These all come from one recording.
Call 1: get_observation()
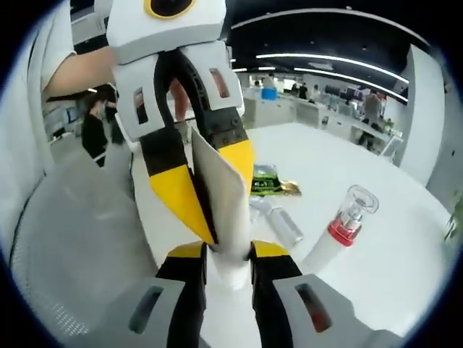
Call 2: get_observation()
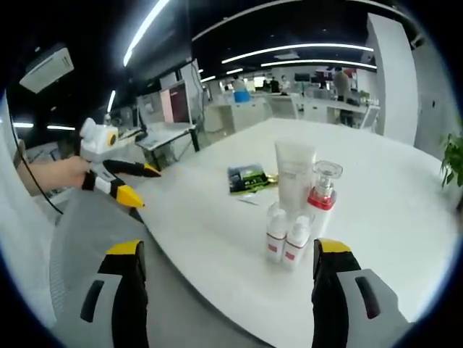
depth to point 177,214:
39.0 cm
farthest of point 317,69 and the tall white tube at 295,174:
point 317,69
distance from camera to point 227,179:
50.2 cm
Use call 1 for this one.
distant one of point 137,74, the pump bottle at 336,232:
the pump bottle at 336,232
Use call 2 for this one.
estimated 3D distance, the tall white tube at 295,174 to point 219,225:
21.2 cm
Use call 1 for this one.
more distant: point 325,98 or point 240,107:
point 325,98
